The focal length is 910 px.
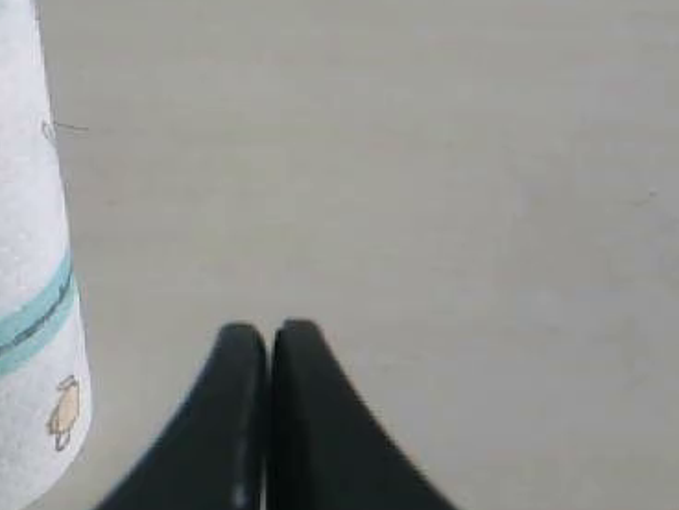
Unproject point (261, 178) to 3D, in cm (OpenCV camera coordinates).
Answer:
(-3.8, -3.7, 44.1)

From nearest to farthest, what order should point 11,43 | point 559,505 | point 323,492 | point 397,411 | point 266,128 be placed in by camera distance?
1. point 323,492
2. point 11,43
3. point 559,505
4. point 397,411
5. point 266,128

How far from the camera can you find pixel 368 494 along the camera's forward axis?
0.265 ft

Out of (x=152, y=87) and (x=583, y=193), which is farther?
(x=152, y=87)

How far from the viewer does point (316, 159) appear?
0.456 m

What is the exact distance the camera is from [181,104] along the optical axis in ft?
1.599

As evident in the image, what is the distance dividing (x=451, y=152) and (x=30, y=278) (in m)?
0.262

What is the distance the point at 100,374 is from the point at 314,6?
32.7 centimetres

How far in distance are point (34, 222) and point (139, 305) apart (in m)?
0.126

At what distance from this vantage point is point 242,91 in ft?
1.641

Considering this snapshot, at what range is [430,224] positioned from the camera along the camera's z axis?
1.385 ft

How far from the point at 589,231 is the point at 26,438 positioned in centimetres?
26.0

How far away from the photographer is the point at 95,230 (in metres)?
0.405

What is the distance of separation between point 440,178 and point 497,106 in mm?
78

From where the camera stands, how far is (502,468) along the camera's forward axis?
326 mm

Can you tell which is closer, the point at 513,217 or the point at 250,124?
the point at 513,217

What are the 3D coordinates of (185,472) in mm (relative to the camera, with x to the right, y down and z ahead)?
(-14, 19, 82)

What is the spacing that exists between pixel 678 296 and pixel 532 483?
12.1cm

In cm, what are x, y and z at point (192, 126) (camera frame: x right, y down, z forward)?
(-7.7, -6.7, 47.3)

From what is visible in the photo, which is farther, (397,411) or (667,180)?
(667,180)

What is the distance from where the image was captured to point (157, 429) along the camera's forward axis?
0.327m

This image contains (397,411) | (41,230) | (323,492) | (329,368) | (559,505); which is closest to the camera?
(323,492)

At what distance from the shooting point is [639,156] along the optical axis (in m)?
0.472
